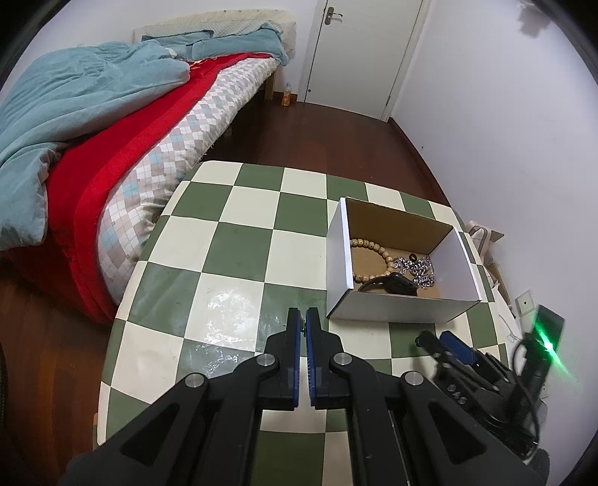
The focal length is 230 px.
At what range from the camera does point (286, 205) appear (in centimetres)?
33.9

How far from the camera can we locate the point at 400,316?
9.37 inches

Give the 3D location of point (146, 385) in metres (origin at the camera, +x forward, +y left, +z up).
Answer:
(0.163, 0.155, -0.133)

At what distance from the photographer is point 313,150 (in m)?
1.319

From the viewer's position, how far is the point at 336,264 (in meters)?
0.235

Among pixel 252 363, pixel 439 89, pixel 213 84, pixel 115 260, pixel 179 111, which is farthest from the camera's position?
pixel 439 89

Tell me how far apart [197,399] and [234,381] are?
0.045 ft

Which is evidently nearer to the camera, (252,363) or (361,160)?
(252,363)

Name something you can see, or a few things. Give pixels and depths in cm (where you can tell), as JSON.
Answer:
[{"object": "round tabletop", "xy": [239, 232], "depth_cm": 29.4}, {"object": "wall socket", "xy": [525, 305]}, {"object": "red blanket", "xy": [108, 157]}, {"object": "floor", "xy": [318, 135], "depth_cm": 146.3}, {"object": "bed", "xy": [157, 123], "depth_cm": 37.0}, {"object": "white door", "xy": [358, 52]}]

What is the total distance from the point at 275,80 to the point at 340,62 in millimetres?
625

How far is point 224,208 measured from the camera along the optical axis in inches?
12.37

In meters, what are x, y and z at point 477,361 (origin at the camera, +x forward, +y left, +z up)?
(0.173, -0.193, -0.119)

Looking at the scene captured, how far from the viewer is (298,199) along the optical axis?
351mm

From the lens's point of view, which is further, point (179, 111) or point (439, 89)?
point (439, 89)

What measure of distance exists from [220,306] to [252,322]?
39 millimetres

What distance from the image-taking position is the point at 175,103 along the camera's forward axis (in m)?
0.443

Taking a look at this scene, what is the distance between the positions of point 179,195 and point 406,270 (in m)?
0.359

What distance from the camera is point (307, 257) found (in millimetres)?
290
